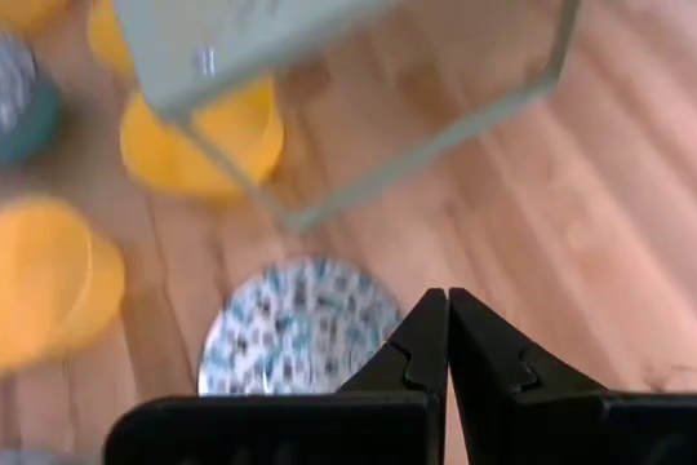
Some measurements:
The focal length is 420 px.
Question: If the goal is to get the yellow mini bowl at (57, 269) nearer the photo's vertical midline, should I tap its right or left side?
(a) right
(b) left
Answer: (b)

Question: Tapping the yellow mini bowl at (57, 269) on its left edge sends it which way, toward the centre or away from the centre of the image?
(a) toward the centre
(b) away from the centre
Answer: (a)

